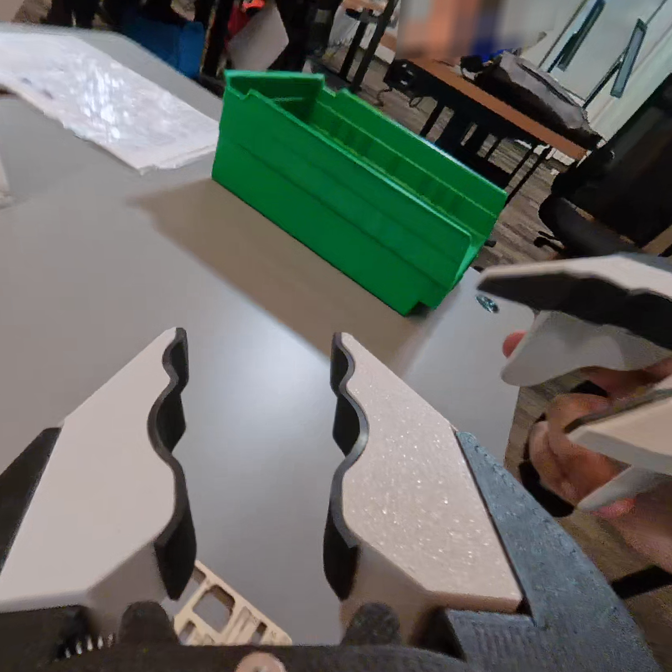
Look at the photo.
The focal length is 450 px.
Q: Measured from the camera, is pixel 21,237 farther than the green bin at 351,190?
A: No.
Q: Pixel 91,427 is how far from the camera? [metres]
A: 0.084 m.
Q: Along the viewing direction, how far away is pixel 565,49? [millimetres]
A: 2771 mm.
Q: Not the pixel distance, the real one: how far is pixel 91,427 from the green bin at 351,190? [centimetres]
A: 38.5 cm.
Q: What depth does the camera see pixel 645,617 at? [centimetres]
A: 140.5 cm.
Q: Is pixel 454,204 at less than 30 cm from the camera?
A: No.
